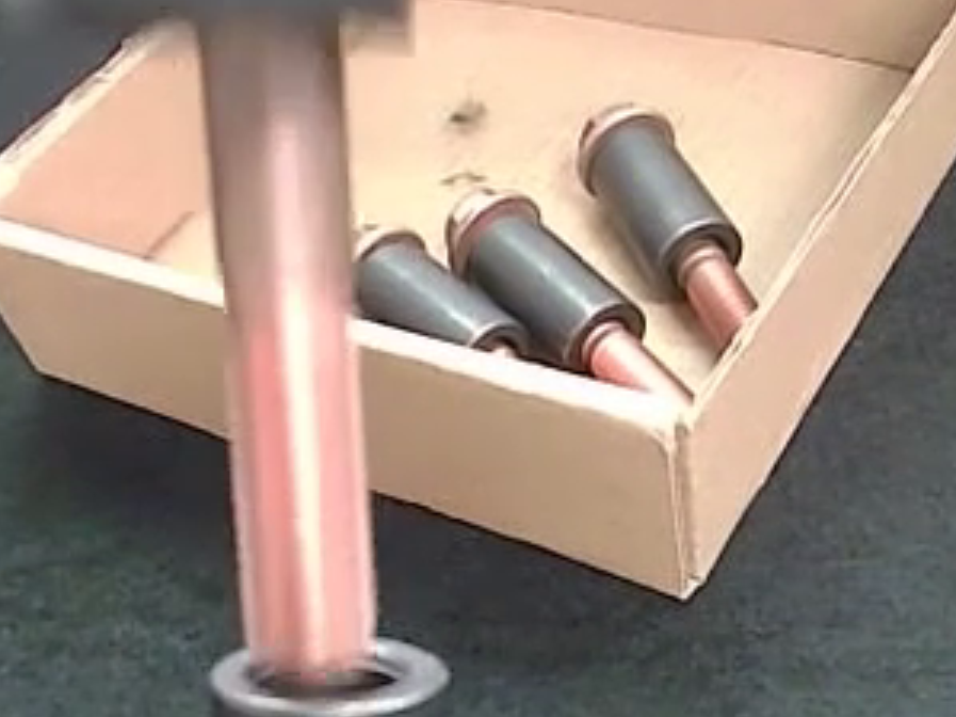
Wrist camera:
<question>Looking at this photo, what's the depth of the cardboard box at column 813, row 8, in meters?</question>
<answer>About 0.304 meters from the camera.</answer>
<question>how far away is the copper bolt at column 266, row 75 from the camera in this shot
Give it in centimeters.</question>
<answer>It's 10.7 centimeters away.</answer>
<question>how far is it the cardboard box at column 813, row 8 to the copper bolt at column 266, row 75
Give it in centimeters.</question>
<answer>It's about 23.5 centimeters.</answer>
